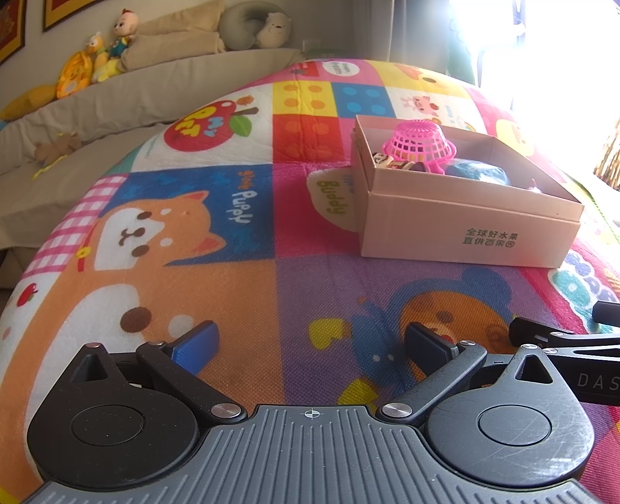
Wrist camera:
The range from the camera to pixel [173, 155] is 345 millimetres.
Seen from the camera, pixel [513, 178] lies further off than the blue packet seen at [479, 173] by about 45 millimetres.
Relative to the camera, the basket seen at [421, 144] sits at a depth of 261 millimetres.
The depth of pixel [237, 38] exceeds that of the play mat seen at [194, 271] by 715 millimetres.
